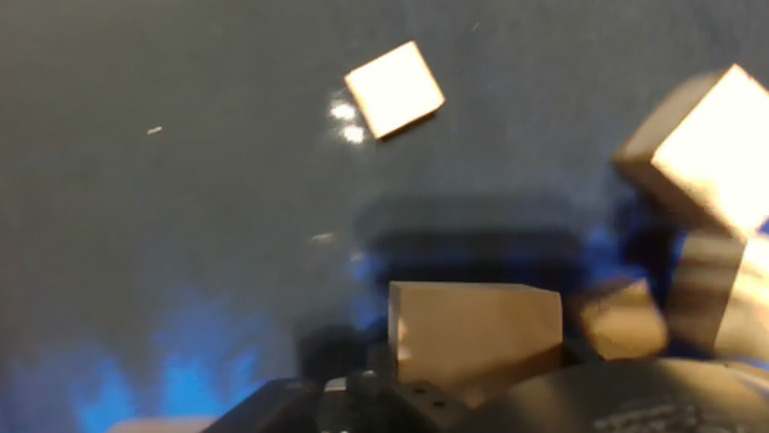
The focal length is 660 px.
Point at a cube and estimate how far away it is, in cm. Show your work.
Location: (744, 299)
Edge pixels: (739, 358), (768, 236)
Span in the image = √((768 - 739)² + (358 - 236)²) = 125 px
True span ≈ 5.0 cm
Depth = focal length × true span / span in the image = 660 × 5.0 / 125 = 26.4 cm
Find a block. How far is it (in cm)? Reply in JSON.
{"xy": [722, 152], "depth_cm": 26.1}
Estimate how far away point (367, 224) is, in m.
0.313
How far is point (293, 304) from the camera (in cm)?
31.6
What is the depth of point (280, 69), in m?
0.309
